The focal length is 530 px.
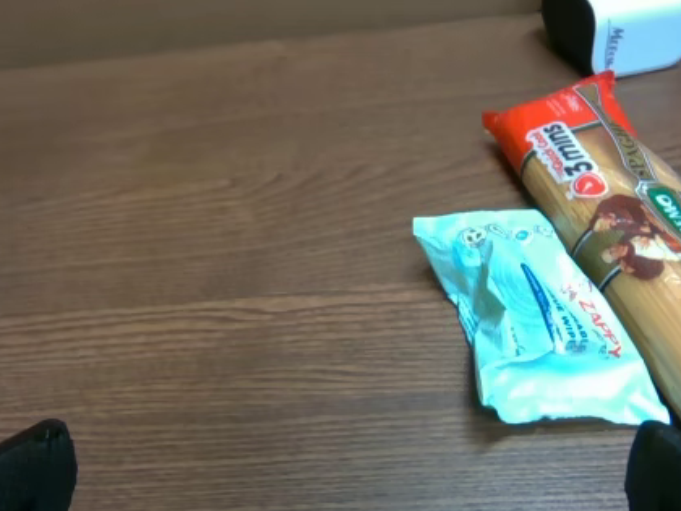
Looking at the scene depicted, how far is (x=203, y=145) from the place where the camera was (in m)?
0.441

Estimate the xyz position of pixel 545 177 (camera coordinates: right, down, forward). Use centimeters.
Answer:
(12.6, -4.8, 32.3)

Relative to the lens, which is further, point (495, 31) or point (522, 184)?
point (495, 31)

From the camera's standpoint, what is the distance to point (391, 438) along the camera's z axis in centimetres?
24.1

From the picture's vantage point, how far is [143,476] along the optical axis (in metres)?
0.239

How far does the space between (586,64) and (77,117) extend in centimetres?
46.2

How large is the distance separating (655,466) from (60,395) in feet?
0.922

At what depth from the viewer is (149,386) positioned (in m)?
0.274

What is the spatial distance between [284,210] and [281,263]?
5.3cm

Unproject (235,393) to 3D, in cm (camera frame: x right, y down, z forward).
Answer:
(-5.3, 7.0, 26.6)

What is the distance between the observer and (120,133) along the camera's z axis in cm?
46.8

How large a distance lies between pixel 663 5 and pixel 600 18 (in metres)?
0.052

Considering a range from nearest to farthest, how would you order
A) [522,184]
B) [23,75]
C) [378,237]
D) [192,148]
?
[378,237] < [522,184] < [192,148] < [23,75]

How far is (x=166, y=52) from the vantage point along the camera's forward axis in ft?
1.942

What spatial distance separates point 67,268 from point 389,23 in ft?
1.433

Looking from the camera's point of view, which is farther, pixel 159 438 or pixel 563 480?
pixel 159 438

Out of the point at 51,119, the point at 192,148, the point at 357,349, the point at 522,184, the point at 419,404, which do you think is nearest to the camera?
the point at 419,404

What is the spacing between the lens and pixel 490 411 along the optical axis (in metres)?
0.245

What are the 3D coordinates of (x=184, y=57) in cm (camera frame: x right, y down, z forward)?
(-17.0, -21.5, 57.6)

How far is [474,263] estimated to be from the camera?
275mm

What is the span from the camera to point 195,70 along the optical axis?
548mm

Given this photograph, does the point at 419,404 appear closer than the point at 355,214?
Yes

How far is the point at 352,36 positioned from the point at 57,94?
1.030ft
